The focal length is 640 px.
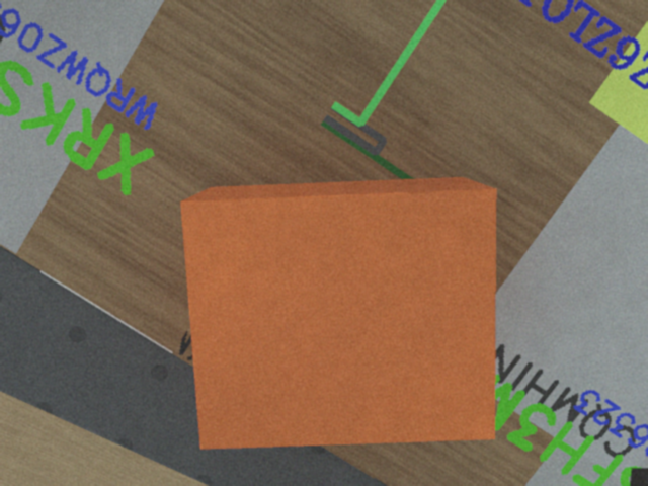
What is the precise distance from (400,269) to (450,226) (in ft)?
0.044

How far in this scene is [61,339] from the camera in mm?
171

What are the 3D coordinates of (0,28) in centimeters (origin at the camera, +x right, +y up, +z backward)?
(-7.9, 5.2, -15.6)

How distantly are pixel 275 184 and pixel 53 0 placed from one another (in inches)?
2.75

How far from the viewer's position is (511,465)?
0.574 feet

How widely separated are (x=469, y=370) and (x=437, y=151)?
0.056 metres

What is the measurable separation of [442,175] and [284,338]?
60 mm

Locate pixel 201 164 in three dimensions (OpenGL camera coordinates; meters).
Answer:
(-0.031, 0.020, -0.162)

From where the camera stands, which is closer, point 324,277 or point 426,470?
point 324,277

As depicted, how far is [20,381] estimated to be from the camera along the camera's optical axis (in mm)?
174

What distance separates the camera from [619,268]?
165 millimetres

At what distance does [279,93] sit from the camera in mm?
158

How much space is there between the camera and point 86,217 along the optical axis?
164 mm

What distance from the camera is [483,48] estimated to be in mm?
156

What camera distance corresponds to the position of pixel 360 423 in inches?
5.39

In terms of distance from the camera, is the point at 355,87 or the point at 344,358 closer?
the point at 344,358
